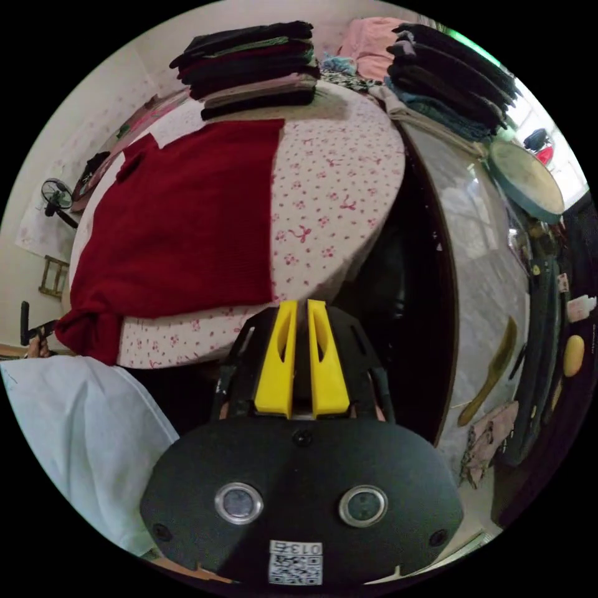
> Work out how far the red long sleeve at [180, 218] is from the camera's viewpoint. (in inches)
10.4 inches.
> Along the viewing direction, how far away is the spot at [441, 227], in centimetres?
24.0 centimetres.
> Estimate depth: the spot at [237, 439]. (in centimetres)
4.4 centimetres.
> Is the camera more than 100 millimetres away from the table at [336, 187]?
Yes.
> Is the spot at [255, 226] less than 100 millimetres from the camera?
No.
